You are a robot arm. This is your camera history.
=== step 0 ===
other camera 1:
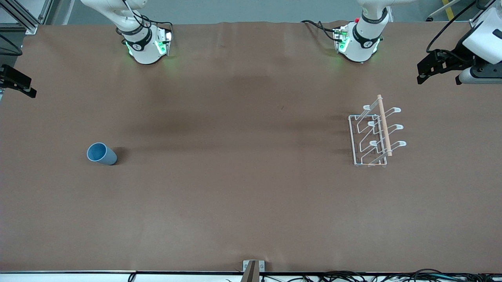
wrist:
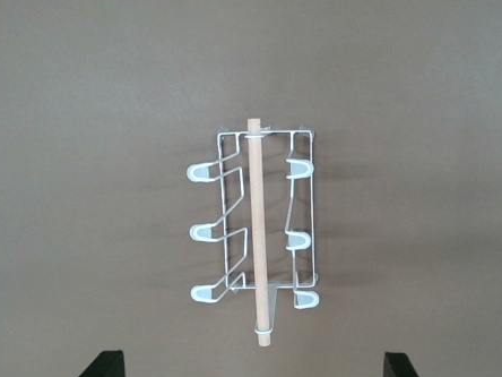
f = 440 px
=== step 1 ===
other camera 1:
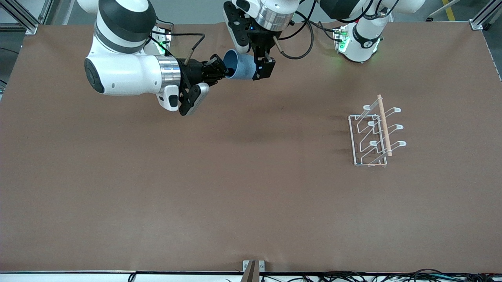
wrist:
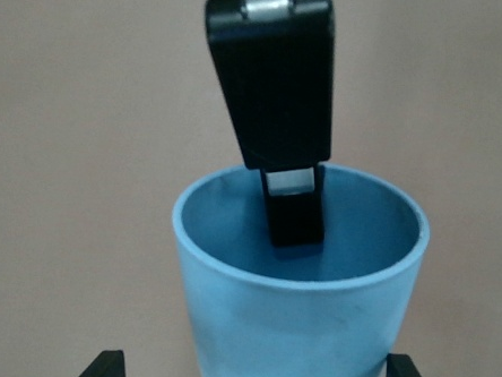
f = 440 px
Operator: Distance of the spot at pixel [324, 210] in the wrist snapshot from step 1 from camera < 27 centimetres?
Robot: yes
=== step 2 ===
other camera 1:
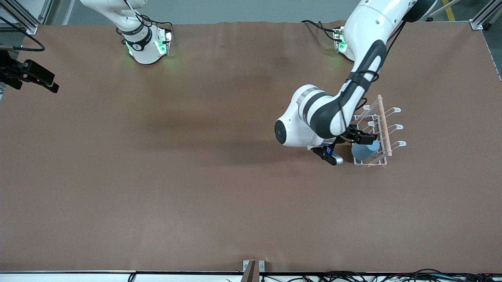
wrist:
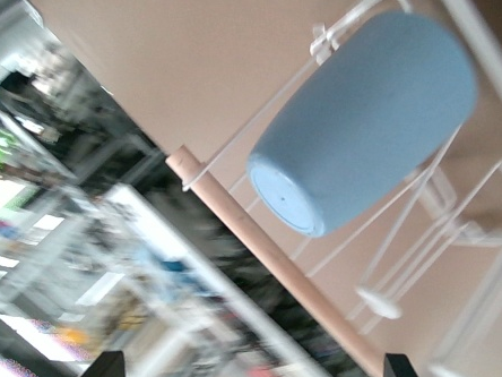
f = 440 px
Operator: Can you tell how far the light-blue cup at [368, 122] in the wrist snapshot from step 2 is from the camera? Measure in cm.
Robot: ~19.5 centimetres
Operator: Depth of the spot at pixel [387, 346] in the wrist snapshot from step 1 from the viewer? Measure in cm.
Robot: ~14.1 centimetres
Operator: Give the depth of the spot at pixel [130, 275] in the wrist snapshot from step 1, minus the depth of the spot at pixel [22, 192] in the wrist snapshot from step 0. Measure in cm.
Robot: -9.4 centimetres
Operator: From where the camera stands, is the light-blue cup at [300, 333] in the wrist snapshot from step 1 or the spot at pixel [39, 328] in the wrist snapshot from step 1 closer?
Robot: the light-blue cup at [300, 333] in the wrist snapshot from step 1
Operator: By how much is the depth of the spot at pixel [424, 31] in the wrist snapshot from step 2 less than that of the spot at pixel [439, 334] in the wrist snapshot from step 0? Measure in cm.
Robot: 43.6 centimetres
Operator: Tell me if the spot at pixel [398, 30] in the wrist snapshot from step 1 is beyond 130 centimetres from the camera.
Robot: no
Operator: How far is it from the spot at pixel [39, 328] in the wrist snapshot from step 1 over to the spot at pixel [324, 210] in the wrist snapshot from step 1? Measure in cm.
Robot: ~50.7 centimetres
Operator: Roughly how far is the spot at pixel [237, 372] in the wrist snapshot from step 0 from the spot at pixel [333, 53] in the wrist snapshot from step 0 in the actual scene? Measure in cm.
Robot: ~49.9 centimetres
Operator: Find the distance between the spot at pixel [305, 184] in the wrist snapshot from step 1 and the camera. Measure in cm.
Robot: ~18.5 centimetres
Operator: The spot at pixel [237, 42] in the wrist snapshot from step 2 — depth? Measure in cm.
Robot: ~45.1 centimetres
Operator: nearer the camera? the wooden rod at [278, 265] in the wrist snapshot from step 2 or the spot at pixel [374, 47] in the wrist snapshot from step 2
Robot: the spot at pixel [374, 47] in the wrist snapshot from step 2
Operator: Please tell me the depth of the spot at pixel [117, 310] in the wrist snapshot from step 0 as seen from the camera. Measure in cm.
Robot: ~68.5 centimetres
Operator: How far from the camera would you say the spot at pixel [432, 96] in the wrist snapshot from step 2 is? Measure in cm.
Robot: ~19.9 centimetres
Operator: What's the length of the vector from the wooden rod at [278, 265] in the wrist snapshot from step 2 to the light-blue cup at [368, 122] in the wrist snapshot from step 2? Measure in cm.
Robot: ~10.4 centimetres
